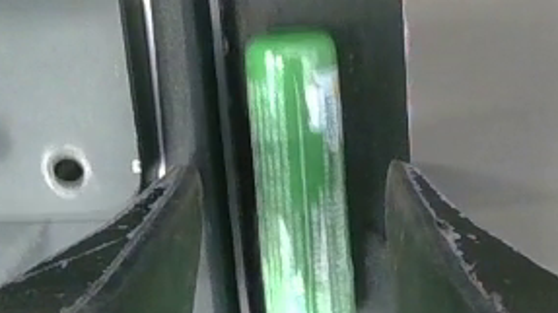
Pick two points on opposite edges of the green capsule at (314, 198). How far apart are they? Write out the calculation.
Real span ≈ 1.8 cm
Edges: (258, 202), (345, 196)
Span in the image = √((345 - 258)² + (202 - 196)²) = 87 px
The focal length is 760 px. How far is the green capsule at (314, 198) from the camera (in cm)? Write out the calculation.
Distance from the camera = focal length × real span / span in the image = 760 × 1.8 / 87 = 15.7 cm
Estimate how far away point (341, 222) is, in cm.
15.6
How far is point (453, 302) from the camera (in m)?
0.085
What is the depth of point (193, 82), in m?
0.148
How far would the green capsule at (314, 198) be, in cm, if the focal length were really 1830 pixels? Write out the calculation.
Distance from the camera = focal length × real span / span in the image = 1830 × 1.8 / 87 = 37.9 cm
